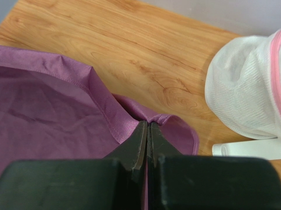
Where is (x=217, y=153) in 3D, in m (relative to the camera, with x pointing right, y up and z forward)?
(0.111, -0.071, 0.268)

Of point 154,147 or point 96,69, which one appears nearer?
point 154,147

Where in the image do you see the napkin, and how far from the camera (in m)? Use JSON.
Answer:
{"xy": [28, 113], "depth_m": 0.353}

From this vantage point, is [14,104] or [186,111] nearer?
[186,111]

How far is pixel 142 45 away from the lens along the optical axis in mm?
363

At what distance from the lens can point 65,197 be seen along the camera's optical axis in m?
0.03

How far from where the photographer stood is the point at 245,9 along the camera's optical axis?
281 millimetres

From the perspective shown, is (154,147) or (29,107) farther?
(29,107)

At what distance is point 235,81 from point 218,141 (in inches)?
4.25

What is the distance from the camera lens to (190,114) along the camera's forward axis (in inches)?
12.28

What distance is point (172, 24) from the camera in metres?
0.36

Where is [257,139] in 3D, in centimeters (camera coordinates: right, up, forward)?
(17.0, -4.9, 26.6)

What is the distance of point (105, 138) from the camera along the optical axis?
12.60 inches

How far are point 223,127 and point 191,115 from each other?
54mm

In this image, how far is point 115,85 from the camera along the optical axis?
35.1 cm

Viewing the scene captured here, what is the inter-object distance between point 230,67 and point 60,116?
11.36 inches

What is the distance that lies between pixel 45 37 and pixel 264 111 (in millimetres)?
430

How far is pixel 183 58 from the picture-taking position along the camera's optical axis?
0.34 meters
